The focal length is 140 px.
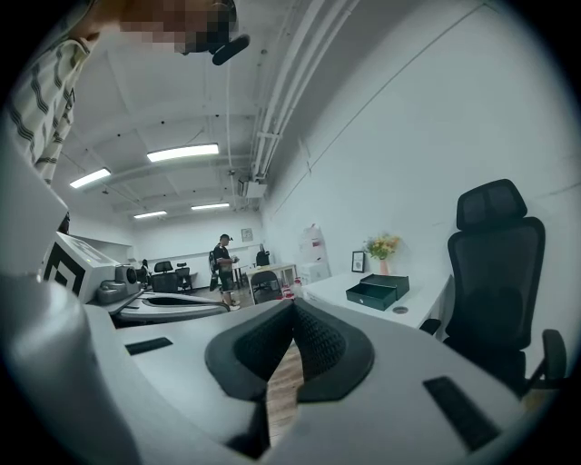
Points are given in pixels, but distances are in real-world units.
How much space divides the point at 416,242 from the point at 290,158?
95.72 inches

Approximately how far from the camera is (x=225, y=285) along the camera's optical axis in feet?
8.712

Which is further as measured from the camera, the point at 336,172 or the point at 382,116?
the point at 336,172

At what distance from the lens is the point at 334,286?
97.5 centimetres

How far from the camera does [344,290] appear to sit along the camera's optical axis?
2.810 feet

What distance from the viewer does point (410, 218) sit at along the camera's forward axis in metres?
0.763

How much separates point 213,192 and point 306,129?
148.16 inches

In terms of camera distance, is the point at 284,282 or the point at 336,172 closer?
the point at 336,172

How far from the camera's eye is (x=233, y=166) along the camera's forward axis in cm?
319.5

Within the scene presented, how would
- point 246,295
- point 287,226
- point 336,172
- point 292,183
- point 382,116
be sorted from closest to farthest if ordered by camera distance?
point 382,116 < point 336,172 < point 292,183 < point 287,226 < point 246,295

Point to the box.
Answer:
(377, 292)

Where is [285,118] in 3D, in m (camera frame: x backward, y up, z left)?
(-1.558, 1.477, 0.069)

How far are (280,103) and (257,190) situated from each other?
8.307 feet

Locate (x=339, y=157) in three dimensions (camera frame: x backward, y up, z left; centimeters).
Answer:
(-132.5, 75.6, -52.6)

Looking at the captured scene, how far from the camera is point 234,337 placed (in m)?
0.053

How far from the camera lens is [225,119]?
206.6 cm

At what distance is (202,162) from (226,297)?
324.6cm

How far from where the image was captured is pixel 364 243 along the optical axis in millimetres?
1084
